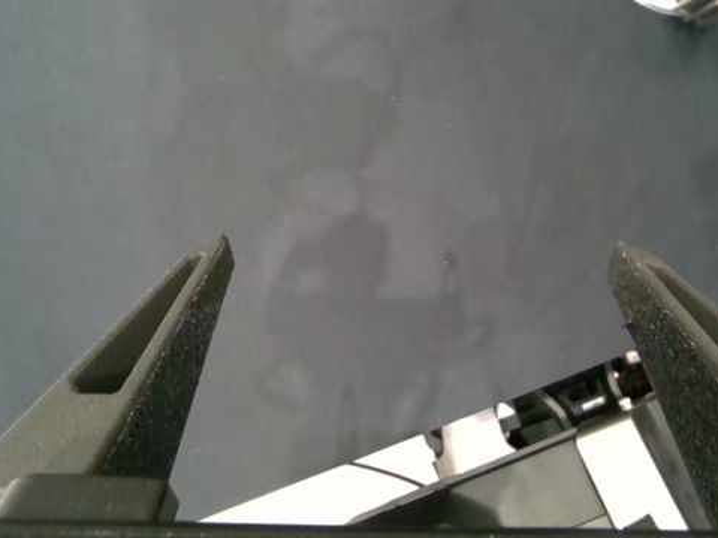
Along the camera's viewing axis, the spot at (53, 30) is 0.304 m out.
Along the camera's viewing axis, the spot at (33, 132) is 0.311 m out.
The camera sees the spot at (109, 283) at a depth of 0.323 m.
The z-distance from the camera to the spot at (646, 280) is 0.105 m.
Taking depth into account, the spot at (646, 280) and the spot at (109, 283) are 0.315 m apart.
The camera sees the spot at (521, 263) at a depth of 0.335 m.
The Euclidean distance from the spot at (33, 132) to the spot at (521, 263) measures 0.329 m.
